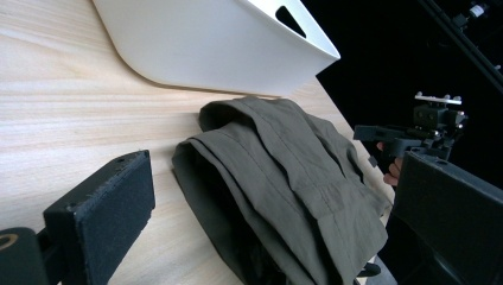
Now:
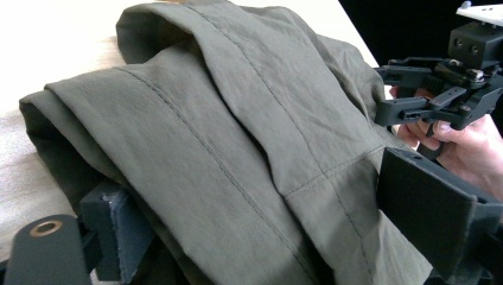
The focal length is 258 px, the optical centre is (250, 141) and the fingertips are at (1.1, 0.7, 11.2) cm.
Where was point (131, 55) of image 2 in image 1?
[204, 124]
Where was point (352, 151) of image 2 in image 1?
[328, 176]
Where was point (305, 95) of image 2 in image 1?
[303, 148]
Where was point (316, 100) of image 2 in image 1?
[308, 150]
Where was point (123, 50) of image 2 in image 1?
[198, 121]
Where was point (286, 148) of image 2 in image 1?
[295, 171]
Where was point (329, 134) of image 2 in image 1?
[316, 167]
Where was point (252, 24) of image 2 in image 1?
[273, 111]
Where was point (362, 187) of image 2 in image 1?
[333, 194]
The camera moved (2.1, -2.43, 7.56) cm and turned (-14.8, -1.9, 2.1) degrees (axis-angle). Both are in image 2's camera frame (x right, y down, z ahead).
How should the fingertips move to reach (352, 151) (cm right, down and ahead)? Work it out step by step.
Same point in image 1: (328, 176)
Lens distortion: small
Without the rotation = (328, 176) rotated by (14.8, 1.9, -2.1) degrees = (337, 106)
Disparity in y = 106 - 151 = -45 px
Pixels from centre = 106 - 141 = -35 px
Depth = (focal length × move down - pixels from centre × move ahead) / disparity = (258 × (-2.43) - (-35) × 7.56) / (-45) = (-626.94 - (-264.6)) / (-45) = -362.34 / (-45) = 8.1 cm
Right of the camera = (x - centre x) × depth / focal length = (352 - 250) × 8.1 / 258 = 3.2 cm
Down from the camera = (y - centre y) × depth / focal length = (151 - 141) × 8.1 / 258 = 0.3 cm
From the fingertips = (right, down, depth) - fingertips = (3.2, 0.3, 8.1) - (1.1, 0.7, 11.2) = (2.1, -0.4, -3.1) cm
Between the fingers? maybe
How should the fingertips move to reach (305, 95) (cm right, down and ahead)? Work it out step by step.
Same point in image 1: (303, 148)
Lens distortion: small, but there's too little parallax to triangulate reliably
Depth by eye ≈ 9.0 cm
Right of the camera = (x - centre x) × depth / focal length = (305 - 250) × 9.0 / 258 = 1.9 cm
Down from the camera = (y - centre y) × depth / focal length = (95 - 141) × 9.0 / 258 = -1.6 cm
From the fingertips = (right, down, depth) - fingertips = (1.9, -1.6, 9.0) - (1.1, 0.7, 11.2) = (0.8, -2.3, -2.2) cm
Between the fingers? no
